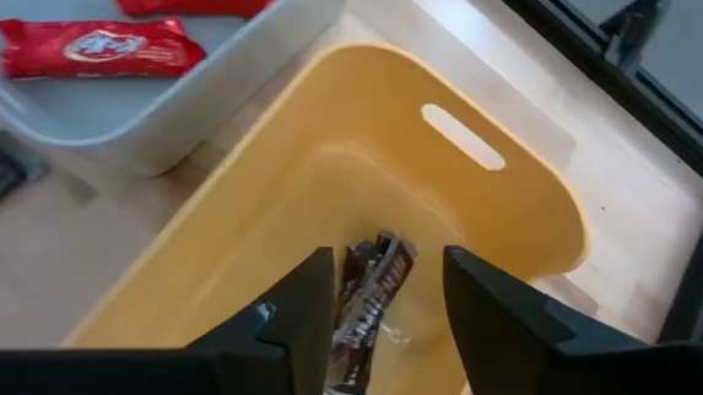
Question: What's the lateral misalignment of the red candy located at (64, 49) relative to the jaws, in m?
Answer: 0.155 metres left.

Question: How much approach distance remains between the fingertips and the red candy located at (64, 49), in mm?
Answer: Roughly 109 millimetres.

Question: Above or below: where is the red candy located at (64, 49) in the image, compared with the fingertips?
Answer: Above.

